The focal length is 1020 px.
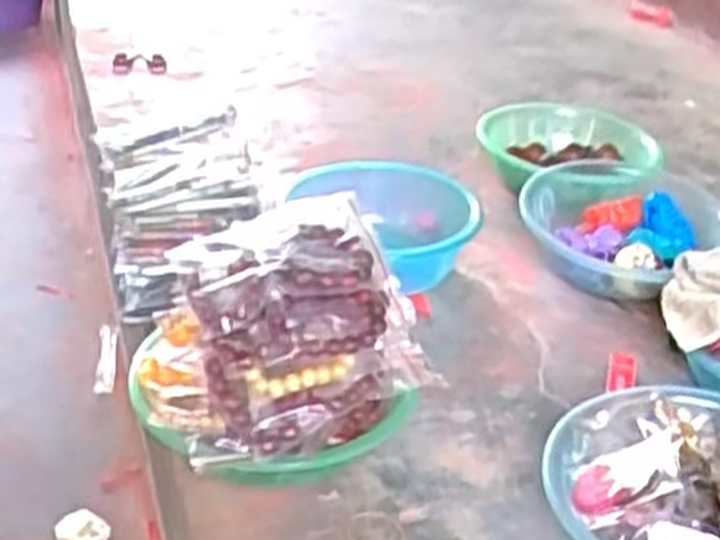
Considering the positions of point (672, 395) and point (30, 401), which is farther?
point (30, 401)

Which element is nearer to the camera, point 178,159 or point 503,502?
point 503,502

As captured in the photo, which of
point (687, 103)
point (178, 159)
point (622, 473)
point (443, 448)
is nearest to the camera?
point (622, 473)

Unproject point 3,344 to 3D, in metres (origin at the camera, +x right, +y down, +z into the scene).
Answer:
(-0.447, 0.093, 1.293)

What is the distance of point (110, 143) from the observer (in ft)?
4.110

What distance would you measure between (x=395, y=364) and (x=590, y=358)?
0.281 meters

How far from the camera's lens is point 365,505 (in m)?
0.823

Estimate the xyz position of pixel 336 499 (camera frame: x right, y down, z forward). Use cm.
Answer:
(-1.9, 18.5, 82.5)

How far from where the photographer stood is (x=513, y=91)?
1594 mm

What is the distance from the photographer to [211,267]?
0.806 meters

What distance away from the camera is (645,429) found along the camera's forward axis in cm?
78.5

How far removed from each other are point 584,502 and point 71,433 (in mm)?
647

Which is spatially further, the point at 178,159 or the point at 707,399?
the point at 178,159

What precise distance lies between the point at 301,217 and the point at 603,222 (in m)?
0.442

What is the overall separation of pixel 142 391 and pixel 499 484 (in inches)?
11.91

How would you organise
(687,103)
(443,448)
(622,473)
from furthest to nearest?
(687,103) > (443,448) > (622,473)

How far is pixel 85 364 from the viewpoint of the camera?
4.176 feet

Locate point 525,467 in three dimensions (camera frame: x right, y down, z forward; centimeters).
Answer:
(14.0, 16.6, 86.1)

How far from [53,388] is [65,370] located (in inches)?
1.19

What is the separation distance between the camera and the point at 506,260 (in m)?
1.162

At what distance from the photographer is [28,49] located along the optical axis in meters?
1.928

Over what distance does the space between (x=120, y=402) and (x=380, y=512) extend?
0.507 meters

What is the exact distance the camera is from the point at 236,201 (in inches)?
44.05
